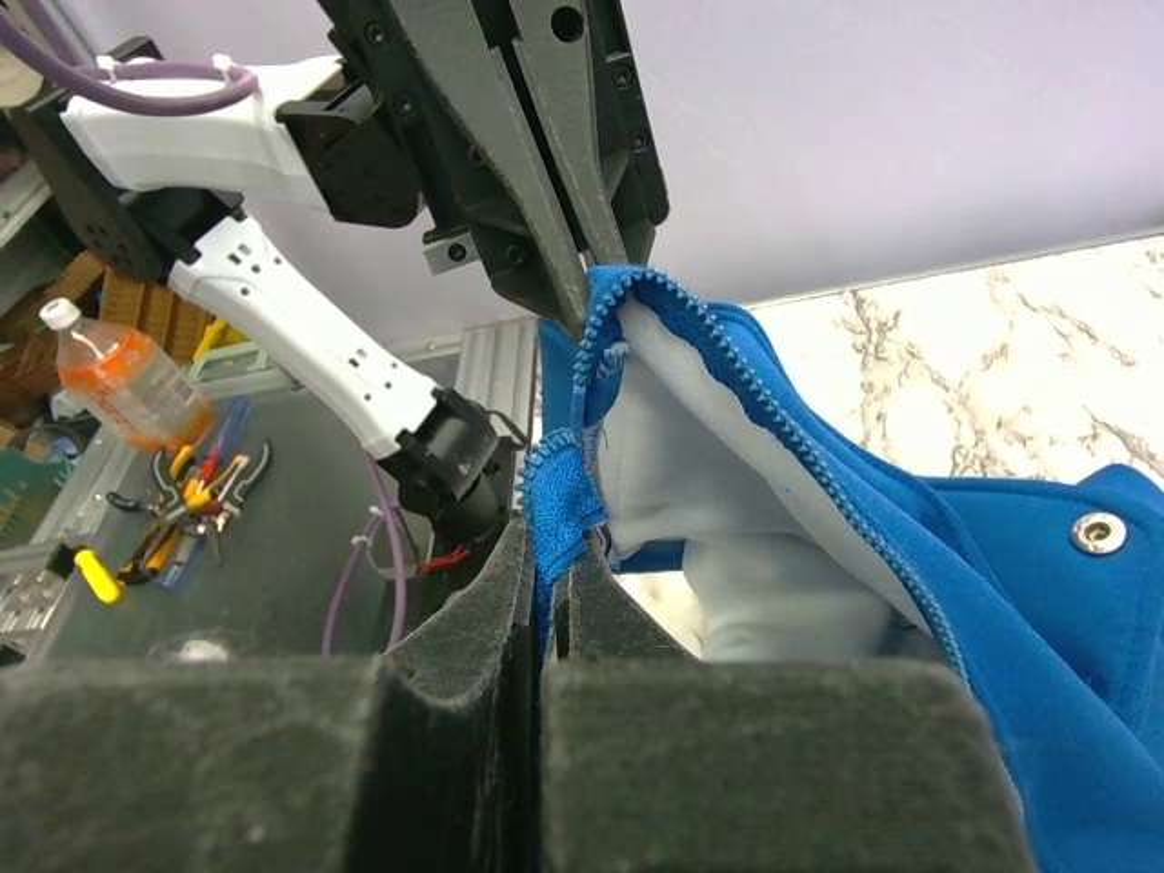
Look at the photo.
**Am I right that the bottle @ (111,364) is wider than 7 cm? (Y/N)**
Y

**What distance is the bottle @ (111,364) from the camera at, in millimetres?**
Approx. 745 mm

